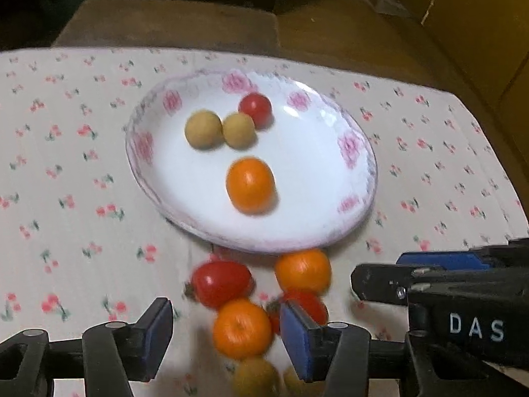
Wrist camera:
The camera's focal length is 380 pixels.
1. Which vertical edge of the picture, left or right, is nearest to the cherry-print cloth at pixel (17, 220)?
left
2. If the centre marker had to be moved to sit on the cherry-print cloth at pixel (17, 220), should the marker go left or right?
left
